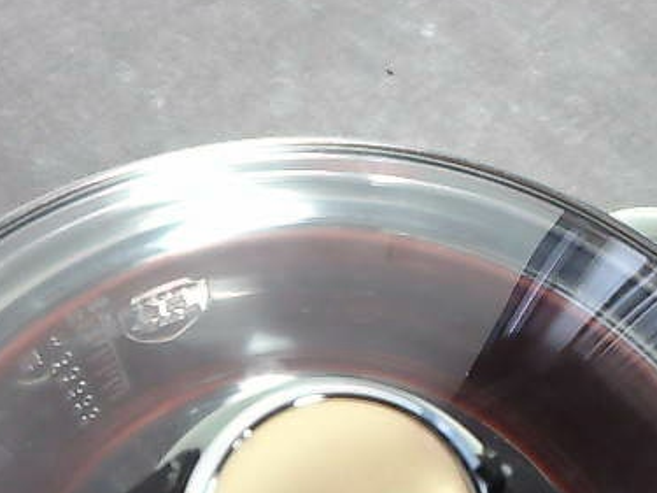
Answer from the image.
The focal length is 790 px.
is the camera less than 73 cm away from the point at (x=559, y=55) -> yep
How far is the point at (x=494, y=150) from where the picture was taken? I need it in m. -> about 0.413 m
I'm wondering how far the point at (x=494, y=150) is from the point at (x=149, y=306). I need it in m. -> about 0.263 m
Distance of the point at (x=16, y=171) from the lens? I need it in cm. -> about 39.7 cm
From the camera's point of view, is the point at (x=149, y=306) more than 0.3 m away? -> nope
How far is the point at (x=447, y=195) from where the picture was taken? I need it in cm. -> about 20.2 cm
